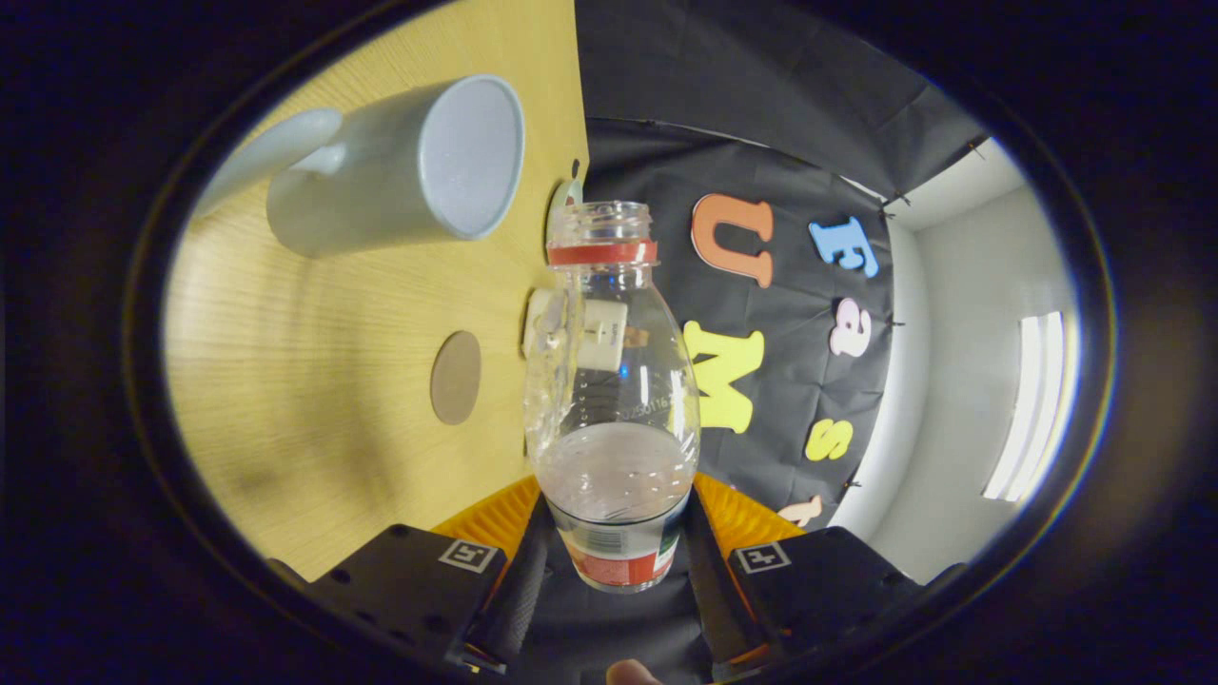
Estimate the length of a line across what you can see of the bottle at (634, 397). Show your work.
True size ≈ 5.6 cm
Endpoints: (524, 397), (697, 397)
Size in the image = 697 − 524 = 173 px
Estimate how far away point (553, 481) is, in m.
0.096
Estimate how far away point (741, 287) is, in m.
0.879
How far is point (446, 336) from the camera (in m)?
0.268
